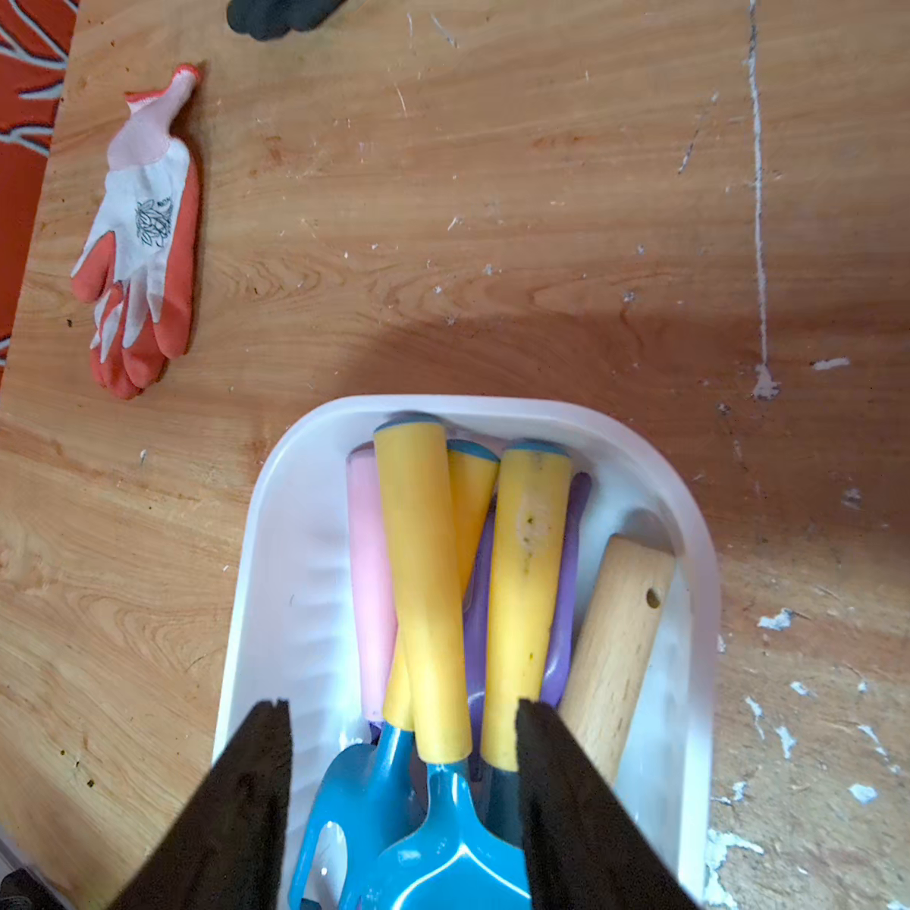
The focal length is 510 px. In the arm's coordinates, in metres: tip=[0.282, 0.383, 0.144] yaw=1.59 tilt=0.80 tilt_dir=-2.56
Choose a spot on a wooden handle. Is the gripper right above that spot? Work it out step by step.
Wooden handle: pixel (616, 647)
Where the gripper would land: (544, 651)
Gap right in the picture ≈ 0.021 m
Gap up in the picture ≈ 0.001 m
Picture right, in the arm's axes = (cos(yaw), sin(yaw)) = (cos(1.59), sin(1.59)) = (-0.019, 1.000)
Picture up, in the arm's axes = (-sin(yaw), cos(yaw)) = (-1.000, -0.019)
Move = gap right × picture right + gap up × picture up = 0.021 × (-0.019, 1.000) + 0.001 × (-1.000, -0.019) = (-0.001, 0.021) m
Goal = tip + move = (0.282, 0.383) + (-0.001, 0.021) = (0.281, 0.404) m
Distance to move = √((-0.001)² + 0.021²) = 0.021 m
Lined up (within 0.02 m)? 0.021 ≥ 0.02, so no
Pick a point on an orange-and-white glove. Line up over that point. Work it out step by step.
Orange-and-white glove: pixel (146, 237)
Where the gripper would land: (544, 651)
Gap right in the picture ≈ -0.268 m
Gap up in the picture ≈ 0.225 m
Picture right, in the arm's axes = (cos(yaw), sin(yaw)) = (cos(1.59), sin(1.59)) = (-0.019, 1.000)
Picture up, in the arm's axes = (-sin(yaw), cos(yaw)) = (-1.000, -0.019)
Move = gap right × picture right + gap up × picture up = -0.268 × (-0.019, 1.000) + 0.225 × (-1.000, -0.019) = (-0.220, -0.272) m
Goal = tip + move = (0.282, 0.383) + (-0.220, -0.272) = (0.062, 0.111) m
Distance to move = √((-0.220)² + (-0.272)²) = 0.350 m
Lined up already (within 0.02 m)? 0.350 ≥ 0.02, so no
